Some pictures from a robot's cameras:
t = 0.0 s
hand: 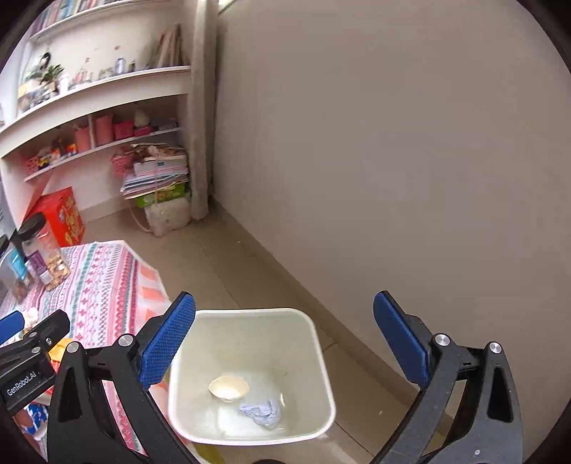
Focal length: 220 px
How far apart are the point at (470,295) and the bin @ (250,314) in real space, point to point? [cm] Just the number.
38.0

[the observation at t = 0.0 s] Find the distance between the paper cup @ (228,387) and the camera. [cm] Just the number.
38.4

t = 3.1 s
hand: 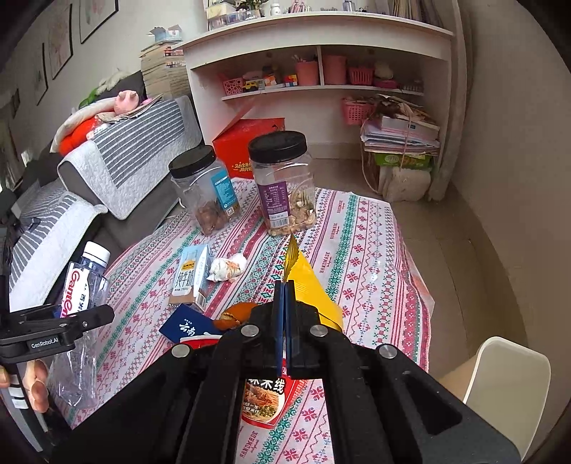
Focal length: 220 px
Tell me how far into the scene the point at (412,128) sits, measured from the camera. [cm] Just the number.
66.7

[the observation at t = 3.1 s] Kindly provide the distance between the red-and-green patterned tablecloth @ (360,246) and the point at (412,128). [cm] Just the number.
63.5

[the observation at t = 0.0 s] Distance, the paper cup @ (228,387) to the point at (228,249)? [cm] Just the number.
58.7

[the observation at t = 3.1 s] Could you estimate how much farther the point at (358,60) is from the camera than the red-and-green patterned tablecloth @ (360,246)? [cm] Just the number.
40.6

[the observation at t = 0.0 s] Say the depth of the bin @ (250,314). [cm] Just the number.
35.2

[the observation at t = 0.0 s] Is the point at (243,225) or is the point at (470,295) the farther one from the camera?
point at (243,225)

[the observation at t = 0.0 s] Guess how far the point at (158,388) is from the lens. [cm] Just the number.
25.8

